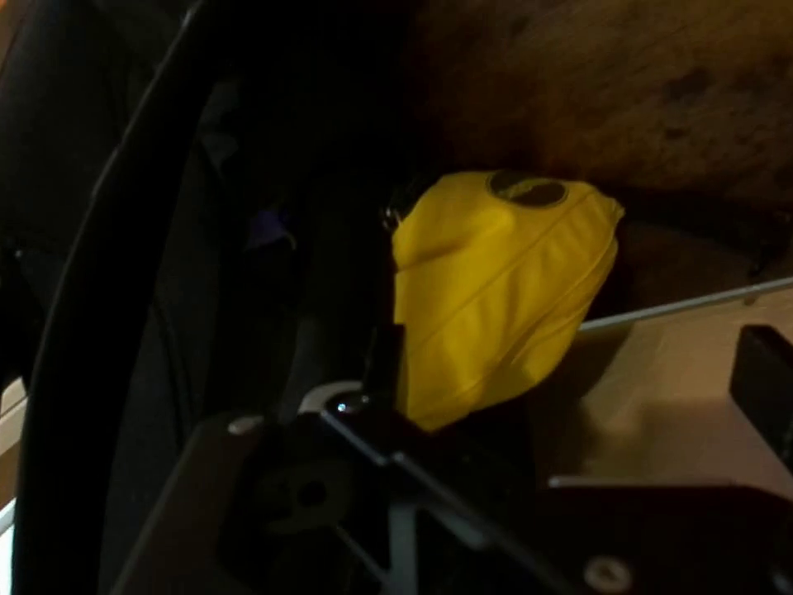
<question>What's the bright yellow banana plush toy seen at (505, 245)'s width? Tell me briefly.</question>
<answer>About 8.8 cm.</answer>
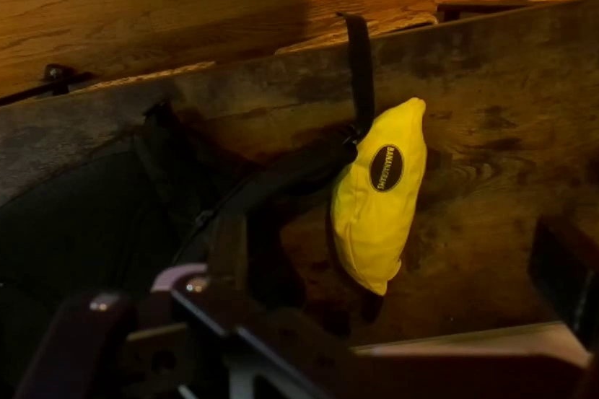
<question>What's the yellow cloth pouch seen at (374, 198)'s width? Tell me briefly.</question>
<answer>About 8.1 cm.</answer>
